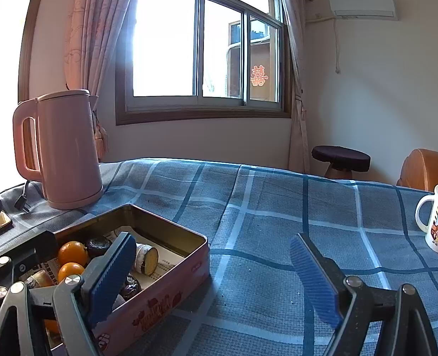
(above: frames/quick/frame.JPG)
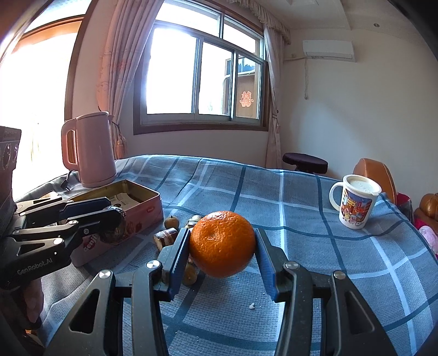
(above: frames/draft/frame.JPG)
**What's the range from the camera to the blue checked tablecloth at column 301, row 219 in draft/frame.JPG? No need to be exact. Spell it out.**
One foot

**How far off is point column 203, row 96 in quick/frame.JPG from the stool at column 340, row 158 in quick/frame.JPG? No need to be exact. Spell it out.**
Four feet

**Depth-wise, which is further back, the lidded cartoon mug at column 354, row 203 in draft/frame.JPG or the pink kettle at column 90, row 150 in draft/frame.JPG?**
The pink kettle

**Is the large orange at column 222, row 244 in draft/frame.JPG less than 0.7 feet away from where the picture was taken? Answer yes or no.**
Yes

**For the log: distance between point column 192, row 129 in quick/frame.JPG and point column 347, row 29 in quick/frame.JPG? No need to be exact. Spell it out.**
Seven feet

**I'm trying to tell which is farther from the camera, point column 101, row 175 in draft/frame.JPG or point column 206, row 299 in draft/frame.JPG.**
Point column 101, row 175 in draft/frame.JPG

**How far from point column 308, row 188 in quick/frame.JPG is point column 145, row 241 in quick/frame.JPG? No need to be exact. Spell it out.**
One foot

